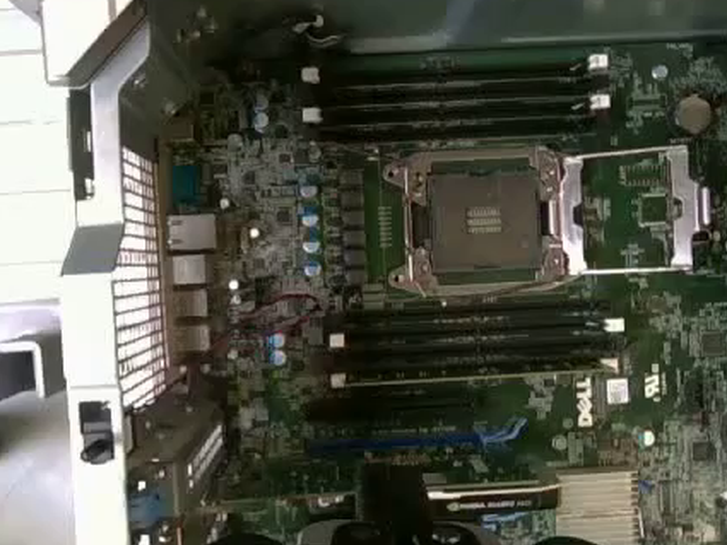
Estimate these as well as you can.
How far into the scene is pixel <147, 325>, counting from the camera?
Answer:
Approx. 282 mm
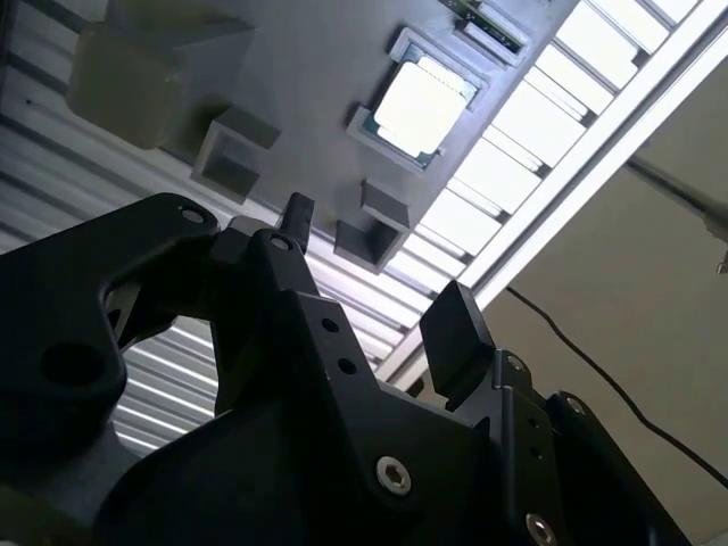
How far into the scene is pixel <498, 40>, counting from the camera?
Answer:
Approx. 229 mm
